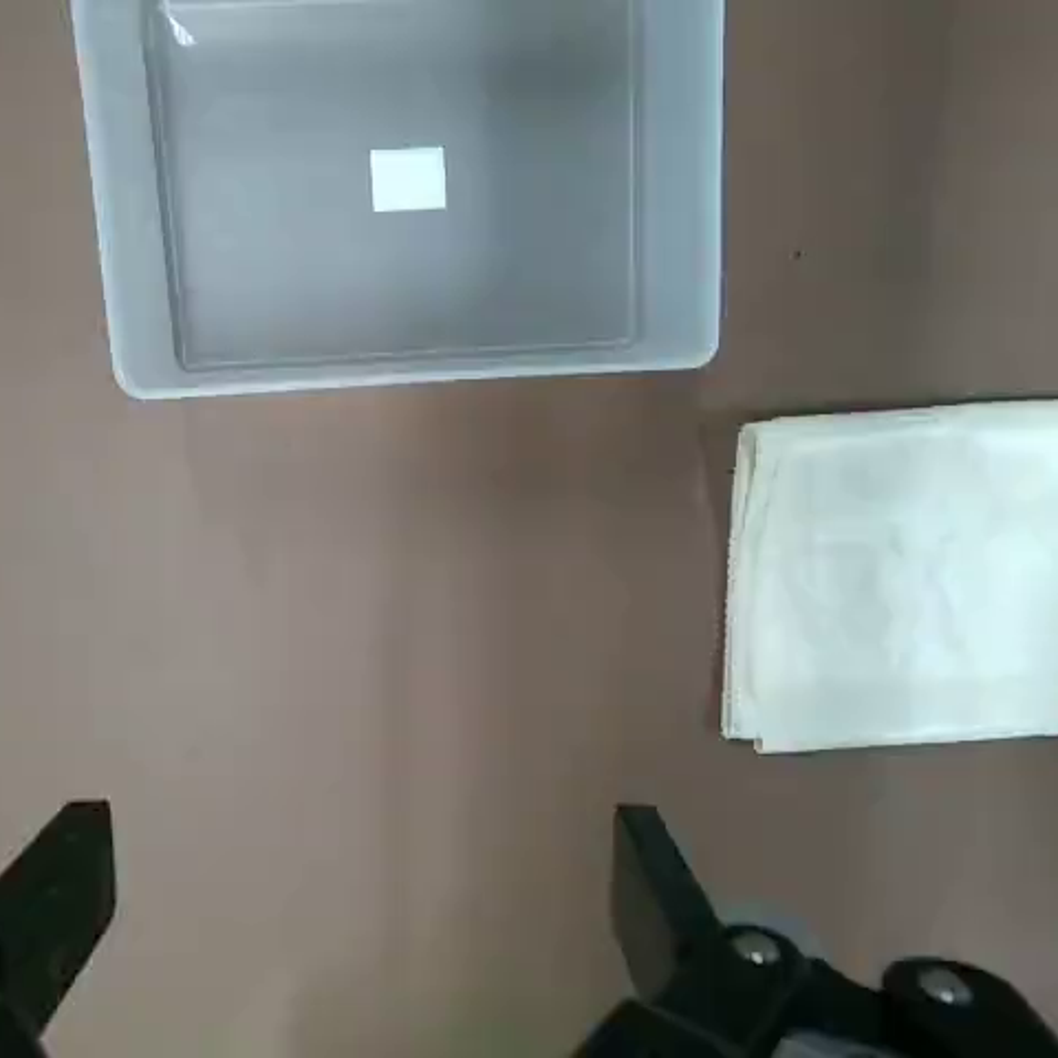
the small white label physical width: 4.5 cm
the small white label camera depth: 53.1 cm
depth of the cloth: 58.1 cm
